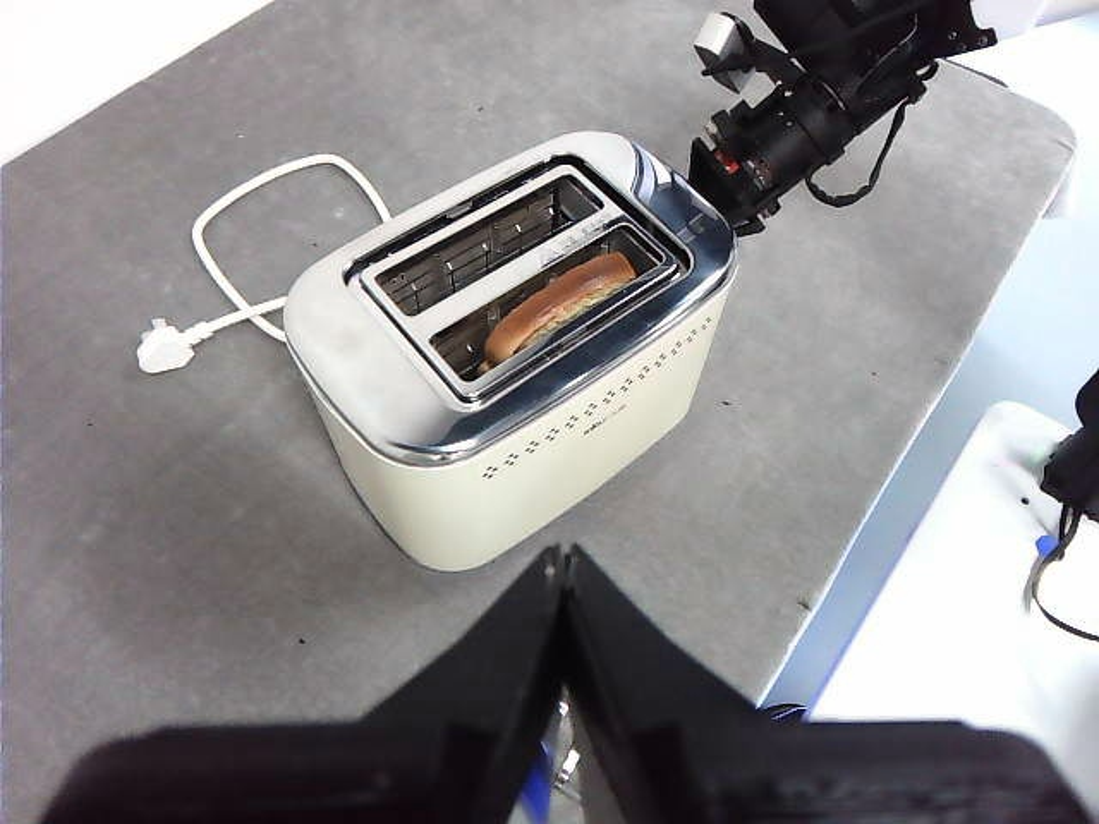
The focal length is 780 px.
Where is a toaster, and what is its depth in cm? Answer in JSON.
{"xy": [464, 454], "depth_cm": 37.4}
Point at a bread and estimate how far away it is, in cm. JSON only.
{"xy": [596, 278], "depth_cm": 42.3}
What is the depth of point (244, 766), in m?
0.05
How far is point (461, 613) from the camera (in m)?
0.51
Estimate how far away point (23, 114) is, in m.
0.69
